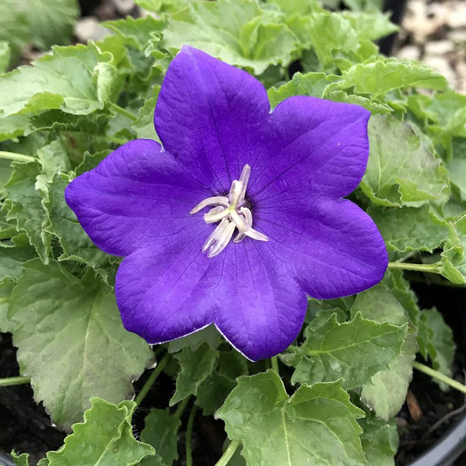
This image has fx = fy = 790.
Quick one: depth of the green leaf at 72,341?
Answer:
Roughly 16.9 centimetres.
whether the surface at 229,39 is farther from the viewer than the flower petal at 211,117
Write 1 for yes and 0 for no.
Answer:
1
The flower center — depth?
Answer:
The depth is 15.3 centimetres.
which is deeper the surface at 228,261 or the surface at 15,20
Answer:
Farther: the surface at 15,20
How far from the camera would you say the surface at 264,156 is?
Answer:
The surface at 264,156 sits about 15.2 centimetres away.
